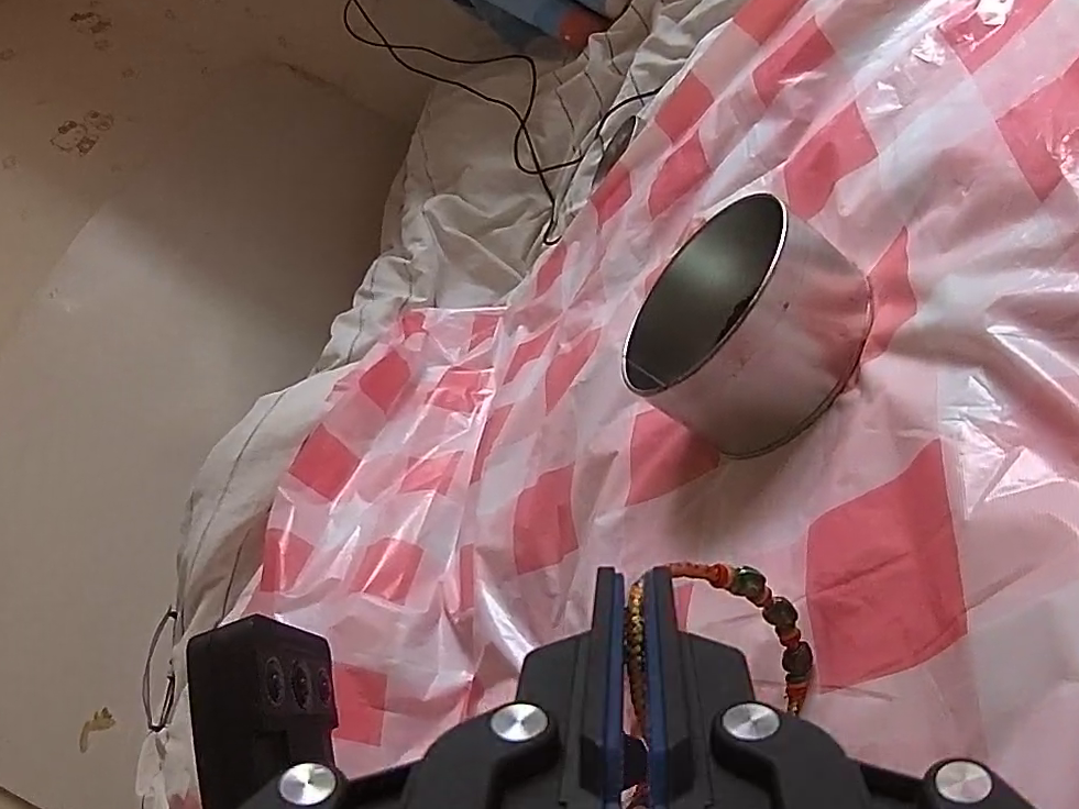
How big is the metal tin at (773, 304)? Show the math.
Physical size ≈ 8.8 cm
Edge pixels: (676, 418), (827, 242)
Apparent size = √((827 - 676)² + (418 - 242)²) = 232 px
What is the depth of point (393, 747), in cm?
41.4
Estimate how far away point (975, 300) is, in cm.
17.4
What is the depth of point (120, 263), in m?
0.798
